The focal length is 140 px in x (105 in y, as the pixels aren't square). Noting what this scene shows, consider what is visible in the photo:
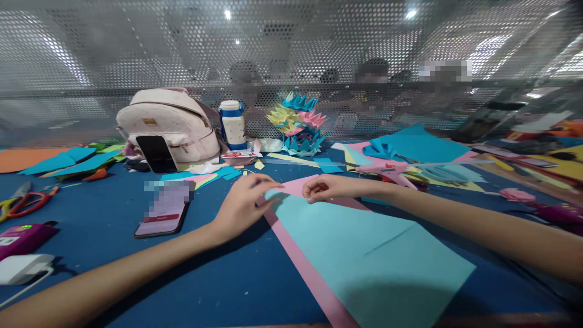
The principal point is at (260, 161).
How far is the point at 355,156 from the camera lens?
19.37 inches

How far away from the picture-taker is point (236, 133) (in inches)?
19.18

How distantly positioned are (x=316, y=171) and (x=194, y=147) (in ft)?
1.250

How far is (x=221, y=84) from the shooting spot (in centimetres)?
294.2

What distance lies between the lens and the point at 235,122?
18.19 inches

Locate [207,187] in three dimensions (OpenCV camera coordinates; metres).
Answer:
(-0.138, 0.092, 0.371)

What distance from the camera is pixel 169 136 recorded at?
39.4 cm

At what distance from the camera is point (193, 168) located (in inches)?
17.18

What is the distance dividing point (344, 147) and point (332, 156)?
101 millimetres

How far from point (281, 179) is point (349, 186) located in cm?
17.6

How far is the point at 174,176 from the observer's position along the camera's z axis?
410 millimetres

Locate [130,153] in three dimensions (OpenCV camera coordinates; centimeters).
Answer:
(-38.4, -3.3, 41.8)

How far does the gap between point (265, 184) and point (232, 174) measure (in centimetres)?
20.1

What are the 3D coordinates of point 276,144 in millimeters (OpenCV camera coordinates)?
(63, -85, 533)

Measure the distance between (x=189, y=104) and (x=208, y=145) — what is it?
16.3cm

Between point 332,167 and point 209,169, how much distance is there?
1.249ft

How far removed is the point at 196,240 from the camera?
0.199 m

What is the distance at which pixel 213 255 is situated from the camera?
229mm
